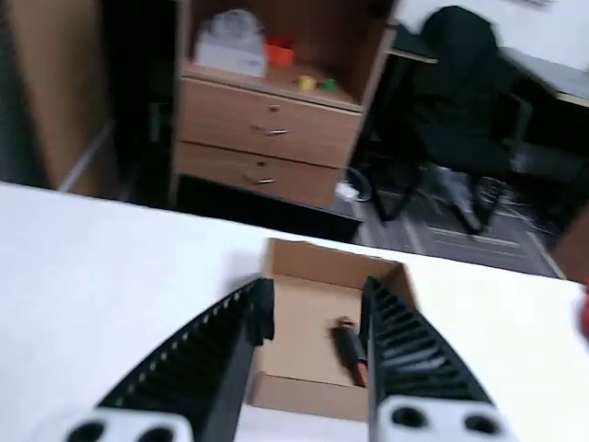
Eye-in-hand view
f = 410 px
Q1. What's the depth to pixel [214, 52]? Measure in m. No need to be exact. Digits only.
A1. 1.13

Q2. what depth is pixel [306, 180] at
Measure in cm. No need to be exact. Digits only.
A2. 134

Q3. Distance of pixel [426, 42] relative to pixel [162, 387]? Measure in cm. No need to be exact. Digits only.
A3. 203

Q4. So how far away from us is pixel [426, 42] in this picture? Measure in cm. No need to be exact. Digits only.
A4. 184

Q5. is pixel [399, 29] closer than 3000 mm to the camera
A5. Yes.

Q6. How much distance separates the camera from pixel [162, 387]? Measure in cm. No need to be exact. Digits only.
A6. 9

